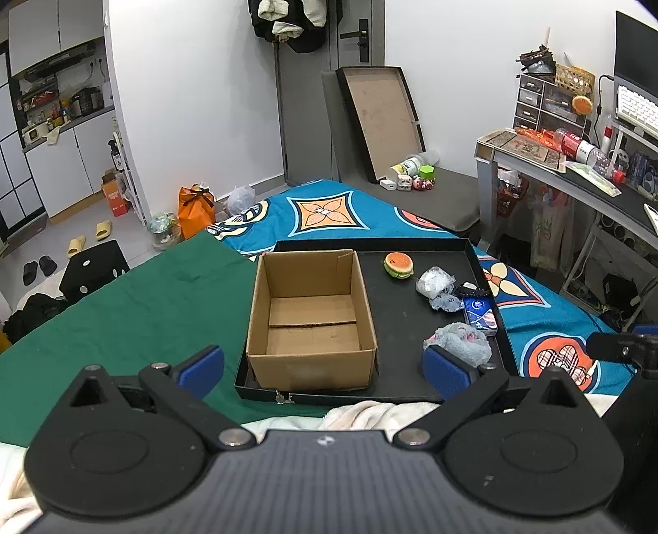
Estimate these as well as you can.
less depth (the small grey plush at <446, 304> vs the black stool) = the small grey plush
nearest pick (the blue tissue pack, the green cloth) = the blue tissue pack
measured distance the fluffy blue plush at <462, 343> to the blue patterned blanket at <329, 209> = 51.3 cm
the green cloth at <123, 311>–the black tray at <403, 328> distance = 55.8 cm
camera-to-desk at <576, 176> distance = 44.2 cm
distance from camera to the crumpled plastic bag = 50.8 cm
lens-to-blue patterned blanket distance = 78.5 cm
